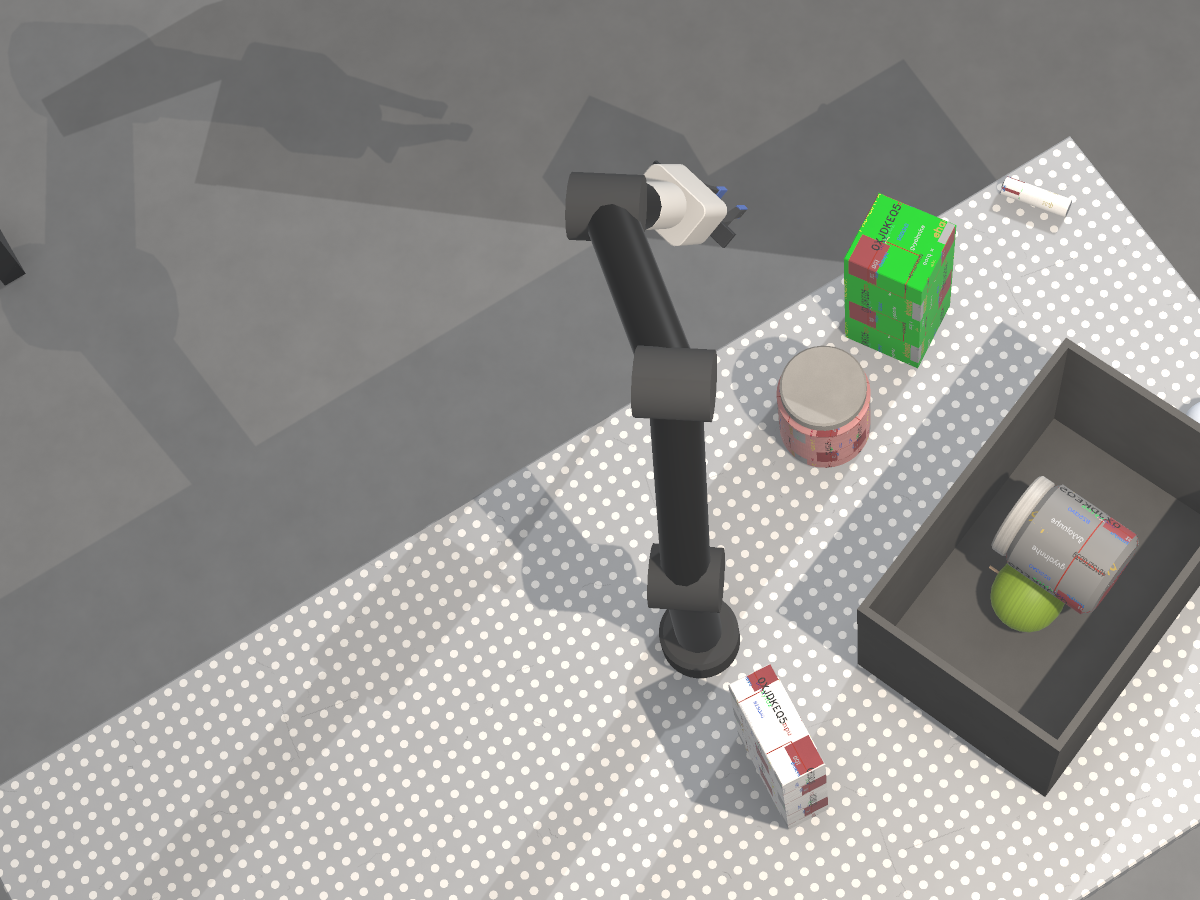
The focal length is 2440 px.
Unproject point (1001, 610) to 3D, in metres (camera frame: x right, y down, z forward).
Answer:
(0.350, 0.140, 2.123)

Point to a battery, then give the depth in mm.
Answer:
[1036,196], 2292 mm

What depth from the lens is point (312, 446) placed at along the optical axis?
3081 mm

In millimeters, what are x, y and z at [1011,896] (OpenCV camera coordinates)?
(352, 382, 2085)

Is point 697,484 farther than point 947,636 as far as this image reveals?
No

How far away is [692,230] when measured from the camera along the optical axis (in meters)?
2.068

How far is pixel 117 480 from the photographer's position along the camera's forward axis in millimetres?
3092

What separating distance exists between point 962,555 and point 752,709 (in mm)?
311

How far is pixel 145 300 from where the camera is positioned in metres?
3.177

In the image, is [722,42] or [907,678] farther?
[722,42]

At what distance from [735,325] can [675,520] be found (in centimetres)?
118.2

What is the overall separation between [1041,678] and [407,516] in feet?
3.594

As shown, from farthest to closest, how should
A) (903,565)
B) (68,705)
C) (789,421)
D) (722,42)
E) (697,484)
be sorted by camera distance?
(722,42) > (68,705) > (789,421) > (903,565) > (697,484)

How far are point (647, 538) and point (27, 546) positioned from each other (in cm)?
113.8

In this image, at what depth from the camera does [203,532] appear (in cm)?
305.5

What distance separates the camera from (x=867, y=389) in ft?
7.105

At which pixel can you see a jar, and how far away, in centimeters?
[824,406], 214.6 centimeters

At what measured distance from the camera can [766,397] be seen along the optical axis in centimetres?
226.8

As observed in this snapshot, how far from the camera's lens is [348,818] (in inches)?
85.37
